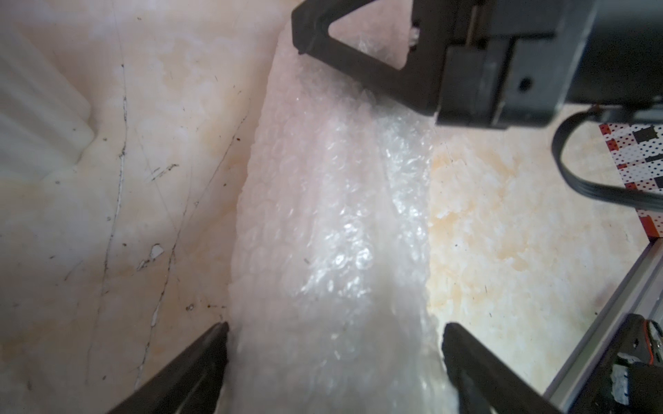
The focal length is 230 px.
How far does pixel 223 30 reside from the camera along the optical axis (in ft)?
0.565

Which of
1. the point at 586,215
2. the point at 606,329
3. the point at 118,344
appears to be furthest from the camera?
the point at 586,215

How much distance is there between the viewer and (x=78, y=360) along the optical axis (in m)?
0.113

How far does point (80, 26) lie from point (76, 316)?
0.156m

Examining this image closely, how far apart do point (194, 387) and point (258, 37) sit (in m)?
0.208

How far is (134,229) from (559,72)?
0.628ft

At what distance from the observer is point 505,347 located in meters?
0.221

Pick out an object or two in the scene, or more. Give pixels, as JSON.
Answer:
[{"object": "rolled bubble wrap", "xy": [334, 233]}]

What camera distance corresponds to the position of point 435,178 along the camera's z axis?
0.226 meters

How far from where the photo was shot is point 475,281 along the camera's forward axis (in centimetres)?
22.2

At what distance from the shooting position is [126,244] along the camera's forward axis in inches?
5.06

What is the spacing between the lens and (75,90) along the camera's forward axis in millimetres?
122

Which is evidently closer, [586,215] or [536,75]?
[536,75]

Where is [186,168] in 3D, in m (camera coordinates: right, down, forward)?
(-0.093, -0.021, 0.146)

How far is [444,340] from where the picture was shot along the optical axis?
93 mm

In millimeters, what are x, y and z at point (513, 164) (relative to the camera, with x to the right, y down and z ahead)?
(219, -47, 284)

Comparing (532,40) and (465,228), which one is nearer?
(532,40)
